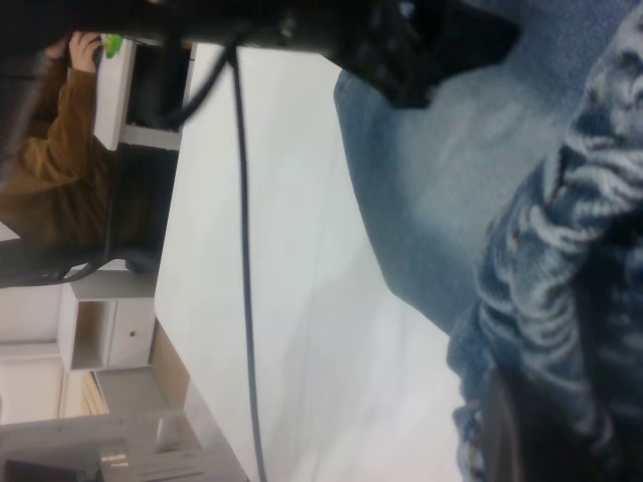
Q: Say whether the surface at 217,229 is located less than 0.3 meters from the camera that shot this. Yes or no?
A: no
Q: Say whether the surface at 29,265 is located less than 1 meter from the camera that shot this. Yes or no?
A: no
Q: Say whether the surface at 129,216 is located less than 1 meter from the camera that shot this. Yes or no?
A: no
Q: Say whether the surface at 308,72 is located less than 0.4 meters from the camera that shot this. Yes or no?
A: no
